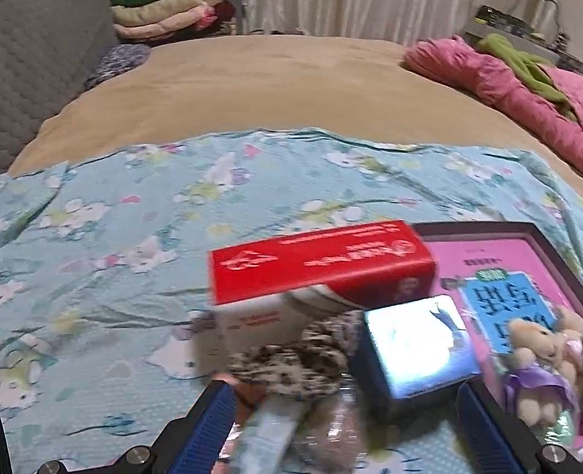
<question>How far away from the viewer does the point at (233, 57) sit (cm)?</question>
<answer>110.6</answer>
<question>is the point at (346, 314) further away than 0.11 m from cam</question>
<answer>yes</answer>
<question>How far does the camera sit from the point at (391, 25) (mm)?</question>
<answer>2496</answer>
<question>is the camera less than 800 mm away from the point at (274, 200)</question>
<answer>yes</answer>
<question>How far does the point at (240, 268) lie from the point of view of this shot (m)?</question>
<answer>0.257</answer>
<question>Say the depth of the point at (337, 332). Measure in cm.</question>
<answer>22.1</answer>
